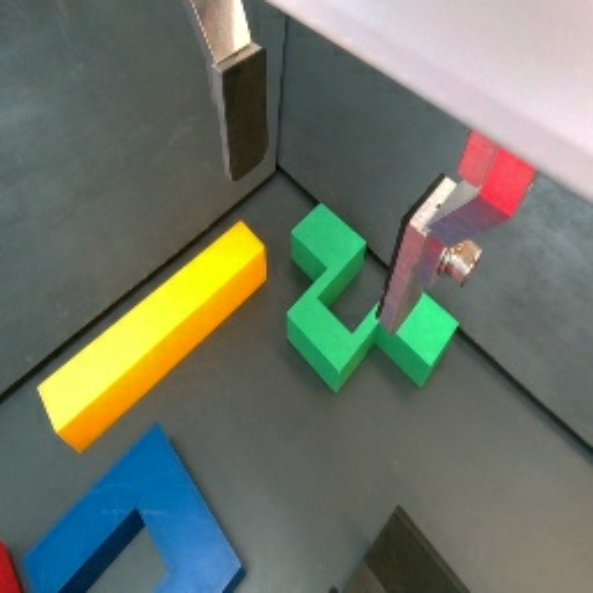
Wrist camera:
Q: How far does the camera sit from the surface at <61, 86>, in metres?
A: 0.315 metres
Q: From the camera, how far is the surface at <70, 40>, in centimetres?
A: 31.7 centimetres
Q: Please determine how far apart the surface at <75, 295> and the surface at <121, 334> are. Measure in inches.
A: 2.8 inches
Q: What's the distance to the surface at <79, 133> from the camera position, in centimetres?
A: 32.4 centimetres
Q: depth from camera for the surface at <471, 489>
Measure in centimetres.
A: 27.6 centimetres
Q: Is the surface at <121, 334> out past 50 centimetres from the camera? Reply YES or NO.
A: NO
